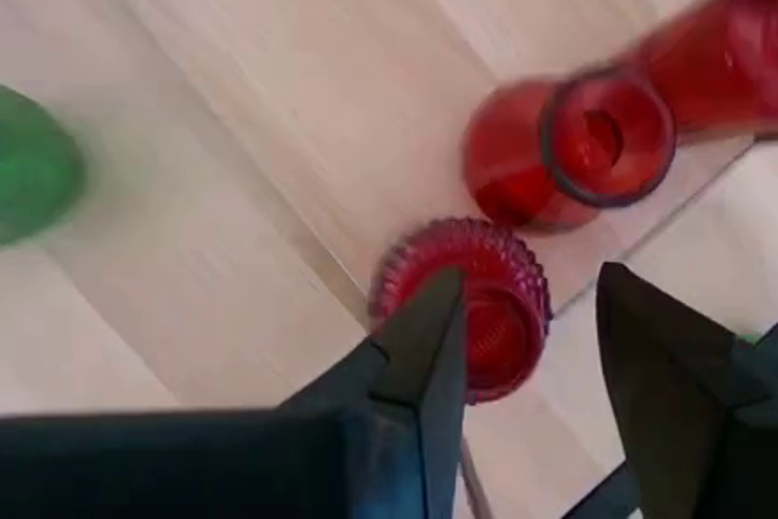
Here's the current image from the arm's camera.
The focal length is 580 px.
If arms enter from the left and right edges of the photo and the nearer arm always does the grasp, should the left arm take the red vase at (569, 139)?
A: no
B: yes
A
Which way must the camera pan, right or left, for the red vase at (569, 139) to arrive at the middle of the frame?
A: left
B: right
B
